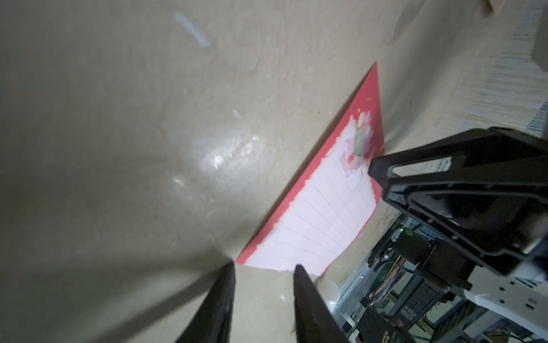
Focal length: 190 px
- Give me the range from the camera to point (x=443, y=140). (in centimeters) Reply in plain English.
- About 14.2 cm from the camera.
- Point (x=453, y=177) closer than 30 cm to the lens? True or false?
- true
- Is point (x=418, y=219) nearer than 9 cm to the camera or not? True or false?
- false
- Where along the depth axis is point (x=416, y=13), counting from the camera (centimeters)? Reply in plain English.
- 10.4 cm.
